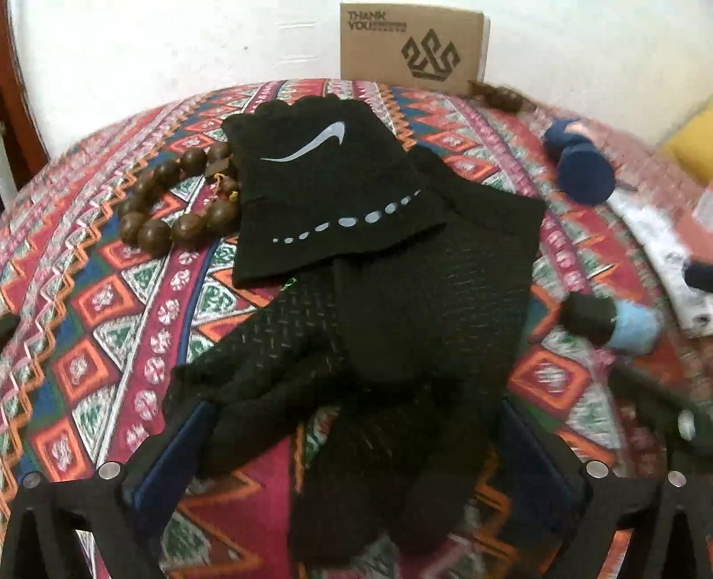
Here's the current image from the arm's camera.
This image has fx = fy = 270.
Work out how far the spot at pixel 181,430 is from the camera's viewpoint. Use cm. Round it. 7
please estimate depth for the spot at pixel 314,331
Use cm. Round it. 10
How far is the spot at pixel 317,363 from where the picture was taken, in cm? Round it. 10
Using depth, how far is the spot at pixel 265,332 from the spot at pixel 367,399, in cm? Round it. 4
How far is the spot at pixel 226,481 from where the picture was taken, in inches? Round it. 3
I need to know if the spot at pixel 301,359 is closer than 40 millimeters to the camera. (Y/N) N
